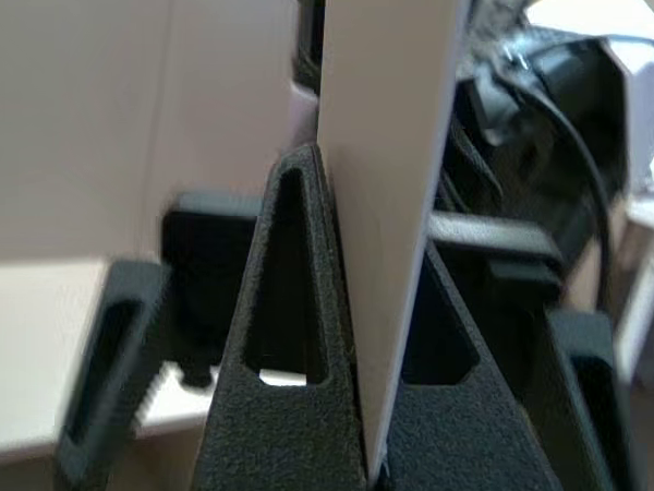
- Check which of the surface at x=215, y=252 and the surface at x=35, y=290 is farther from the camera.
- the surface at x=35, y=290
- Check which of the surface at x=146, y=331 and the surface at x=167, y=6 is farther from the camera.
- the surface at x=167, y=6
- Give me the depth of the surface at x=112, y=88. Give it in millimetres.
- approx. 1060 millimetres
